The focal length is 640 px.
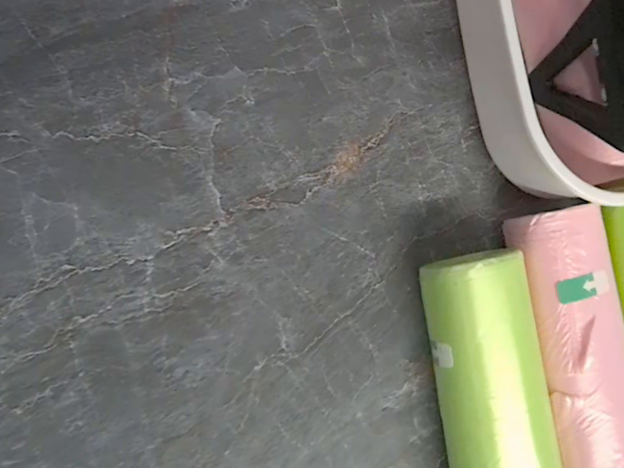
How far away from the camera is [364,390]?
1.007 feet

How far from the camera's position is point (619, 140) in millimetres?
248

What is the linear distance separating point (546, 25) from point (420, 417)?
188 millimetres

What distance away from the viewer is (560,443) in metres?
0.29

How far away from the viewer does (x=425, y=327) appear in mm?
316

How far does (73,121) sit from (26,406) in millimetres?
104

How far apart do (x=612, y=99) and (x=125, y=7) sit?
213 mm

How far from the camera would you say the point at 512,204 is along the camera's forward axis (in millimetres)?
332

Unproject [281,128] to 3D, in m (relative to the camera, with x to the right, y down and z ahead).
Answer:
(-0.012, -0.047, 0.305)

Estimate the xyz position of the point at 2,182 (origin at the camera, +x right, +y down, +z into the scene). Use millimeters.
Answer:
(-117, -21, 279)

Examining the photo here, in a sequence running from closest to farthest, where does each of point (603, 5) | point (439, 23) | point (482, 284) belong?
point (603, 5), point (482, 284), point (439, 23)

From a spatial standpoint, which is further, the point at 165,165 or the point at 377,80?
the point at 377,80

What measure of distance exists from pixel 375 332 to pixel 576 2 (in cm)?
18.1

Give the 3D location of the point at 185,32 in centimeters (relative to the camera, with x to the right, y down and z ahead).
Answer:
(-5.4, -8.6, 29.7)

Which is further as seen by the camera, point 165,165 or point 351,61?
point 351,61

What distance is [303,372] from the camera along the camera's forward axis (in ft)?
0.99

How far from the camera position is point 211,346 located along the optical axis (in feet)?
0.96

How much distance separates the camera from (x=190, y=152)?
29.5 cm

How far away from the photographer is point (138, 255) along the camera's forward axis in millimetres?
288

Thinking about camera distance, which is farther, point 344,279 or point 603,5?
point 344,279

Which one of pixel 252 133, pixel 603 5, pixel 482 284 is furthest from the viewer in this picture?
pixel 252 133

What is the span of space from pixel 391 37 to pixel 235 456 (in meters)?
0.20

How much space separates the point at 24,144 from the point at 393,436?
0.644 ft
